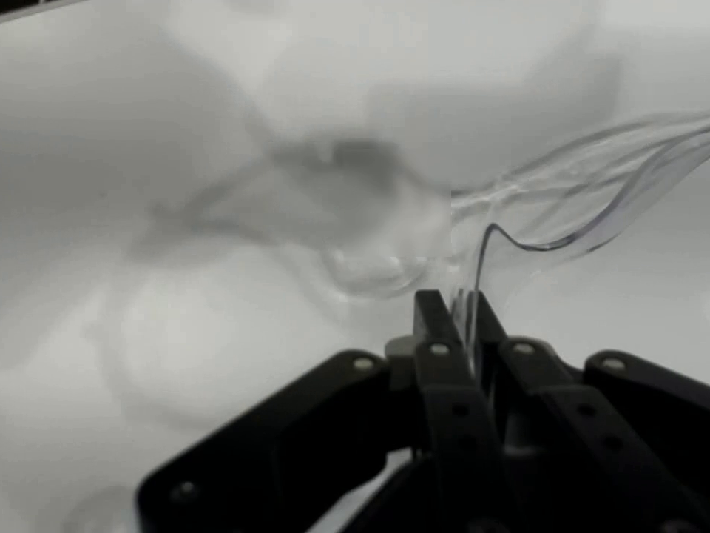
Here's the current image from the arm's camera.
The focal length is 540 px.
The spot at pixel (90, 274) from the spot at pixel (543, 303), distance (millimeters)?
208
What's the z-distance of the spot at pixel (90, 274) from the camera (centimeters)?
22.5
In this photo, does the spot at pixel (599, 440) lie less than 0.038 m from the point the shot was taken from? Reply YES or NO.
NO
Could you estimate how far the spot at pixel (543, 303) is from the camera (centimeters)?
26.7
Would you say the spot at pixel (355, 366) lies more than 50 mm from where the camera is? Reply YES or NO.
YES
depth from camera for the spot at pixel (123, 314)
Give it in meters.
0.233
